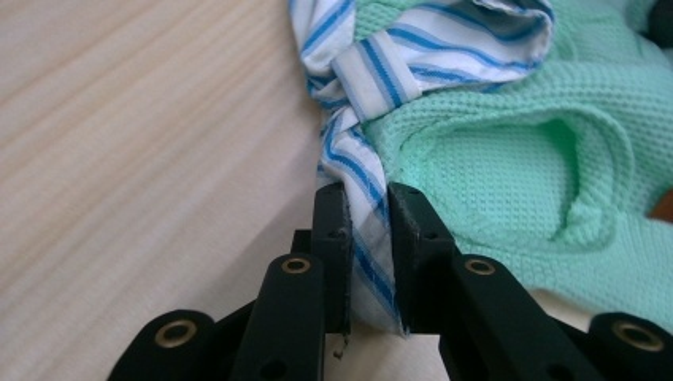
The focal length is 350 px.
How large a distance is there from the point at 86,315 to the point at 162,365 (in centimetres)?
7.3

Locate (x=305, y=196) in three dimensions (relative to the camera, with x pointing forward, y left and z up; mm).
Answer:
(119, 11, -2)

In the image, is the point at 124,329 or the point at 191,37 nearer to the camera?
the point at 124,329

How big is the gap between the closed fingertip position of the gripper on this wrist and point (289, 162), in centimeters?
3.3

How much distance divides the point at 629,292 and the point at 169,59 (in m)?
0.172

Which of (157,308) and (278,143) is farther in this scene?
(278,143)

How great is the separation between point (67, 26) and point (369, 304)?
0.156m

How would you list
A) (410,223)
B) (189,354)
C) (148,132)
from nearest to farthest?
1. (189,354)
2. (410,223)
3. (148,132)

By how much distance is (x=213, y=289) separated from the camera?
0.107 metres

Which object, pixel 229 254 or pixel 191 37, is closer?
pixel 229 254

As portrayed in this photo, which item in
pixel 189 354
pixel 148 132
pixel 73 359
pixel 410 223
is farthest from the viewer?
pixel 148 132

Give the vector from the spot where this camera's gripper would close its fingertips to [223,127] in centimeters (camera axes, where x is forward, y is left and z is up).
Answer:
(1.2, 5.1, 3.0)

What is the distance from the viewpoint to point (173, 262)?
0.358 feet

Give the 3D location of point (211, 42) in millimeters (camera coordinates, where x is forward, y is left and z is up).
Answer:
(138, 50, 60)

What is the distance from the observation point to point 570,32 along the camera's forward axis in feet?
0.452

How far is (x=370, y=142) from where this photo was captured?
10.6cm

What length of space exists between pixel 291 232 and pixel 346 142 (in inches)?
1.41

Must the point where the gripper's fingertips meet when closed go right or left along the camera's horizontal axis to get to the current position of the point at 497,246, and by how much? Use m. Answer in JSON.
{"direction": "right", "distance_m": 0.036}

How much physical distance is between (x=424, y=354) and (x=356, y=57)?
9.4 centimetres

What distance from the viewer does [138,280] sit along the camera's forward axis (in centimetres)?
10.6

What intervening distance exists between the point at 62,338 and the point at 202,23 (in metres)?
0.122

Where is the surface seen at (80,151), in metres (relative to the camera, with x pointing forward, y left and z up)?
(0.119, 0.089, 0.014)

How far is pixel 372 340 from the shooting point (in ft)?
0.345

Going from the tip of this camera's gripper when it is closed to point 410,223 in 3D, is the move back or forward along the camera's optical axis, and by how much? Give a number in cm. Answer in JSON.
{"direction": "back", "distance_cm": 3.5}

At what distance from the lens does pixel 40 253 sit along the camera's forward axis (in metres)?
0.107

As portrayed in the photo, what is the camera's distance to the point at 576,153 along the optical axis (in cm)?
11.2

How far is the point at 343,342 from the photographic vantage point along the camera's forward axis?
0.334ft
